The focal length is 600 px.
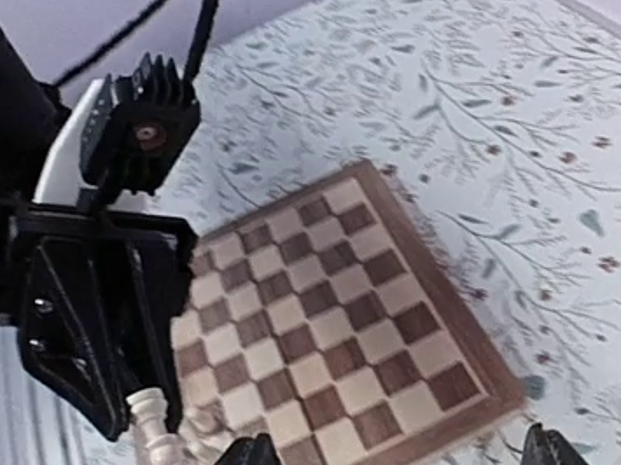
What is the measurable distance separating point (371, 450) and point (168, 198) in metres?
0.385

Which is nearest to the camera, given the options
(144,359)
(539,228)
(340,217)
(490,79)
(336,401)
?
(144,359)

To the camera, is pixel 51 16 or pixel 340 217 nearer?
pixel 340 217

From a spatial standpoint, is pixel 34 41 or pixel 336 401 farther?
pixel 34 41

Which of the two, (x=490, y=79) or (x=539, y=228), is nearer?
(x=539, y=228)

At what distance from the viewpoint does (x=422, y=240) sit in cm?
49.0

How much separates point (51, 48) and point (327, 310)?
60.4 cm

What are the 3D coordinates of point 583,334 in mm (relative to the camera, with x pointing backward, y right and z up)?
(-415, 203, -82)

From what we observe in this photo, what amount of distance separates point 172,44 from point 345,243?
0.523 meters

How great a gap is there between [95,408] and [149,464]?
264mm

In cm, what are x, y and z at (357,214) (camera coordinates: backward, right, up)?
(-53.0, 4.2, 1.6)

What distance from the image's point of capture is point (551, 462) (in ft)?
0.271

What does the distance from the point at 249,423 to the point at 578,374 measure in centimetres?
24.4

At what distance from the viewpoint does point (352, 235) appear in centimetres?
51.5

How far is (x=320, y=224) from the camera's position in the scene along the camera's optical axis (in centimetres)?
53.6

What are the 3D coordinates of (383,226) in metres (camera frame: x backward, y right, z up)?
(-0.512, 0.063, 0.005)

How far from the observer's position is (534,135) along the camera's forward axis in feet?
1.818

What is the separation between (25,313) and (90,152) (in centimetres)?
7.6

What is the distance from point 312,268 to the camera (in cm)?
50.8

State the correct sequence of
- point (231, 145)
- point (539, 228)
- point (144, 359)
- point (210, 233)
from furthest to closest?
point (231, 145) → point (210, 233) → point (539, 228) → point (144, 359)

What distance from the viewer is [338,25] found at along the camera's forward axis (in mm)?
790

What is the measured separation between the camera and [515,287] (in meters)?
0.460

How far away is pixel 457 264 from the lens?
0.493 metres
